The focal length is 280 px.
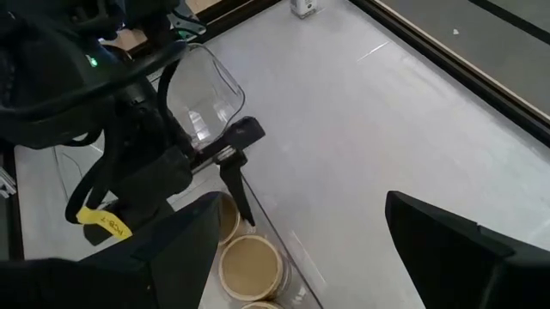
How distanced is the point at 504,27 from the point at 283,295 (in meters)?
1.921

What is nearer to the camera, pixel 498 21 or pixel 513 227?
pixel 513 227

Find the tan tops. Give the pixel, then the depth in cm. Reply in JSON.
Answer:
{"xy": [252, 263], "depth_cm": 27.0}

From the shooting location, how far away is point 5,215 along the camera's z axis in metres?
0.470

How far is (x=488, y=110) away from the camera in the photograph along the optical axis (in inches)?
16.21

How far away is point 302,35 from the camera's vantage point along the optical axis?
0.551 m

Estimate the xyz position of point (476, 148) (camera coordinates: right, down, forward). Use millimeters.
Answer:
(279, -10, 389)

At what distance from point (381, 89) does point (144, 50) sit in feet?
1.548

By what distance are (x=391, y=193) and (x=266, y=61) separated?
0.477 m

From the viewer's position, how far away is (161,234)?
70 millimetres

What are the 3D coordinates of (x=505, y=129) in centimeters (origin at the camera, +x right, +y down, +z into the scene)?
(32.5, -3.8, 39.4)

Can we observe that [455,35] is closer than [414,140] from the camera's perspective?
No

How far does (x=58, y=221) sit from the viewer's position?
449 millimetres

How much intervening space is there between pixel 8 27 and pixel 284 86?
1.264 ft

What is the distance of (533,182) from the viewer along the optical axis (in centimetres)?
35.6

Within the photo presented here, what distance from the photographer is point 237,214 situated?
0.288m

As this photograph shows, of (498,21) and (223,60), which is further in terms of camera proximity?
(498,21)

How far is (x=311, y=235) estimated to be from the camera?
373mm
